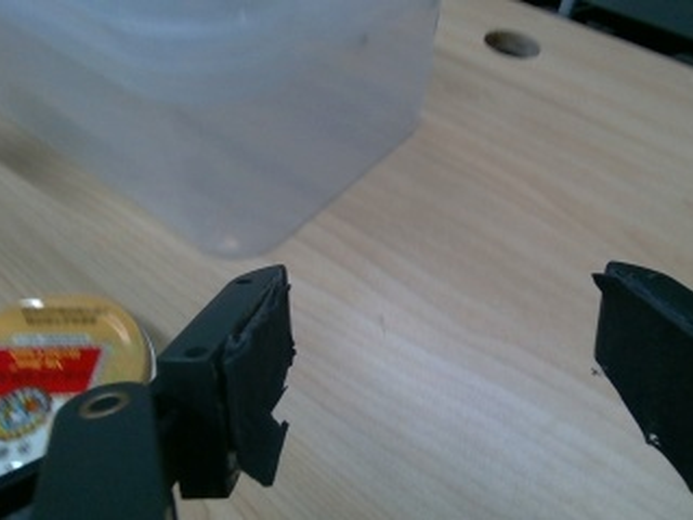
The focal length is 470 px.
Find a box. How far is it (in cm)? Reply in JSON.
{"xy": [226, 102], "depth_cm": 17.2}
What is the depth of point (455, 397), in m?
0.20
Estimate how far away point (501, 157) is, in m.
0.30
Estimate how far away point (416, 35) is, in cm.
25.3
